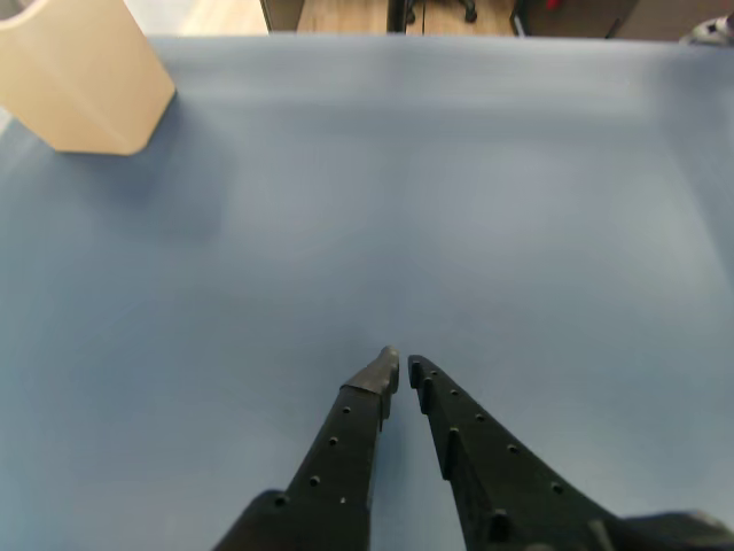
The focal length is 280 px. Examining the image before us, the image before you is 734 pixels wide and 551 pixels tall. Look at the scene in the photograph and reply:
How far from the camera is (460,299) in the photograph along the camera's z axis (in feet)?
0.600

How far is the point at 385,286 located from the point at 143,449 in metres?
0.167

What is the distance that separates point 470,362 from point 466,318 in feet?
0.086

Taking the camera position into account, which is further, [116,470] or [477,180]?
[477,180]

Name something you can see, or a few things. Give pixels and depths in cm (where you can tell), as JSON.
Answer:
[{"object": "cloth", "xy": [459, 207], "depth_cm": 20.9}, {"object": "box", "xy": [80, 80]}]

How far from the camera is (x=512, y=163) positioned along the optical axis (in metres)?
0.223

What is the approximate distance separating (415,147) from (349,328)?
0.521ft

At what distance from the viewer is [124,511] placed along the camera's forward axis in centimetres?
14.5

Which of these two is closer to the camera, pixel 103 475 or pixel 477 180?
pixel 103 475

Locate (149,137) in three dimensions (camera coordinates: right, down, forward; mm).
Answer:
(-186, -123, 249)

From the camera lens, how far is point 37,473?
6.00 inches

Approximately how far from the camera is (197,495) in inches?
5.78

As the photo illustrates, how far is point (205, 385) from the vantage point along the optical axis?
16.7 cm

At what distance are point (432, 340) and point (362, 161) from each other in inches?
5.89

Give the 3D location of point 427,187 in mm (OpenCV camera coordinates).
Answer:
(53, -67, 217)

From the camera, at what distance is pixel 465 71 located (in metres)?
0.266

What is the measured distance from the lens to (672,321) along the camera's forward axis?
173 millimetres
